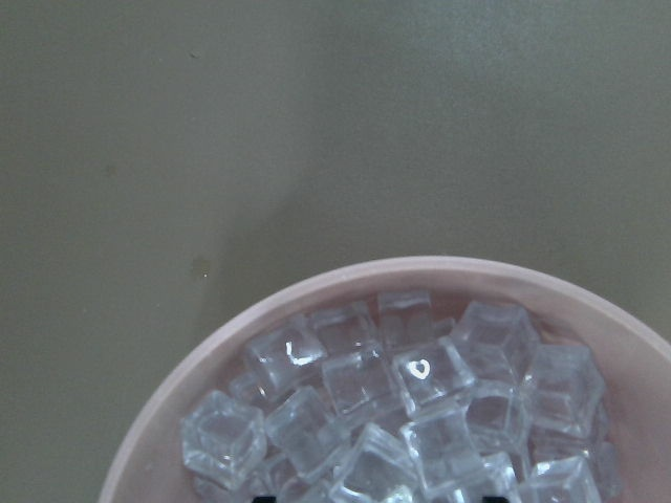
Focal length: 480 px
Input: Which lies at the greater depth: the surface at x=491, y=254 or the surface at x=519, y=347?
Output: surface at x=491, y=254
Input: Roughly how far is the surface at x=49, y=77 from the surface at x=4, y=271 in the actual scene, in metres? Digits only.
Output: 0.100
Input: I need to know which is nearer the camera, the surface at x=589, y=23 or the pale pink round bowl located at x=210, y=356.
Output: pale pink round bowl located at x=210, y=356
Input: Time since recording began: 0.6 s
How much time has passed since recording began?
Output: 0.6 s
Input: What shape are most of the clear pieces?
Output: Most of them are cubes.
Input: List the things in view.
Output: Pink bowl, clear cubes, greyish surface
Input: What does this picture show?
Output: A pale pink round container holding many clear cubes sits on a plain greyish surface.
